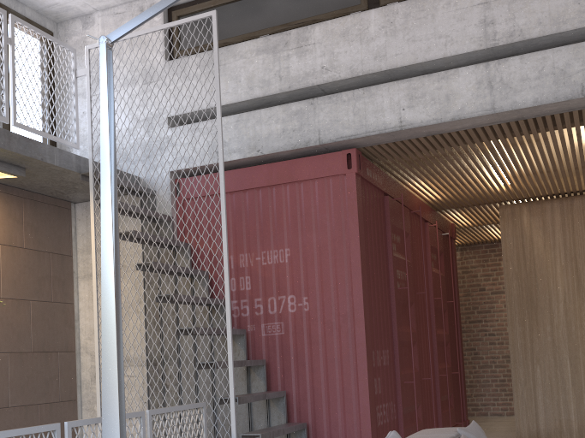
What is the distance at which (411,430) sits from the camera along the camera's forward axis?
7720 millimetres

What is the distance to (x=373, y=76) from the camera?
275 inches

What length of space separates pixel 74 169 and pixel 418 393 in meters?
4.33

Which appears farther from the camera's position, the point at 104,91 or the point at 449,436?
the point at 449,436

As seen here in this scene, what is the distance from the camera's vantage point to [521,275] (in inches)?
390

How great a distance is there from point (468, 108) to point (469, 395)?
8.51 m

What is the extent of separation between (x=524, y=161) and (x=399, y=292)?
6.37 ft

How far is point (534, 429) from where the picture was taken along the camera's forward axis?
9527 millimetres

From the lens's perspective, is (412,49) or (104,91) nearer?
(104,91)

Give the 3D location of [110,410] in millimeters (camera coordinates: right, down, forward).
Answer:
(-744, 779, 2968)

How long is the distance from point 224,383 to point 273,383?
47 cm

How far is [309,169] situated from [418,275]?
2.55m

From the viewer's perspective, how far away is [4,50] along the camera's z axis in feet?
20.0

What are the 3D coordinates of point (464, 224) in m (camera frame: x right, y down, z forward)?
(2.66, 0.11, 11.86)

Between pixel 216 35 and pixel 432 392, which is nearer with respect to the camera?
pixel 216 35

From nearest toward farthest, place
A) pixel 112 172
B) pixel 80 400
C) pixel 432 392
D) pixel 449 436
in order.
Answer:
pixel 112 172 → pixel 449 436 → pixel 80 400 → pixel 432 392

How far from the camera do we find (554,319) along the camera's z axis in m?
9.66

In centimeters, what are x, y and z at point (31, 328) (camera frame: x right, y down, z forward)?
(-251, 105, 703)

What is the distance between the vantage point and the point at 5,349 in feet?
21.9

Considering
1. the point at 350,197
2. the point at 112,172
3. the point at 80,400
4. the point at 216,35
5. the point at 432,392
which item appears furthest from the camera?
the point at 432,392

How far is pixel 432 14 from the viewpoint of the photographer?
6.76m

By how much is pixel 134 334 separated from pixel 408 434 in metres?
2.99

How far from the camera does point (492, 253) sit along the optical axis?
14.0m
